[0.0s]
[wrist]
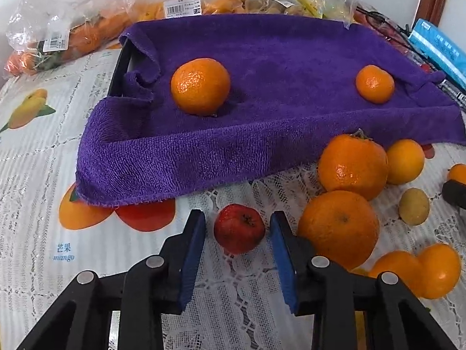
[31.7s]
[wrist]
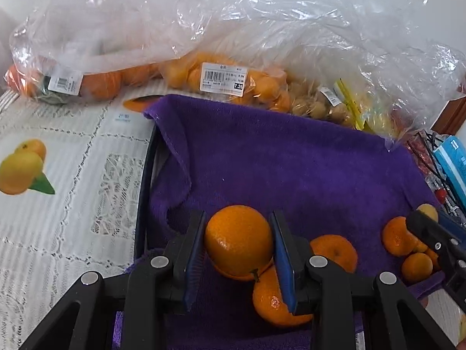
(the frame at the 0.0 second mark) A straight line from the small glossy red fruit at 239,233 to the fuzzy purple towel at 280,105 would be 117 mm long.
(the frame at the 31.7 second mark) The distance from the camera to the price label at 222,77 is 277 mm.
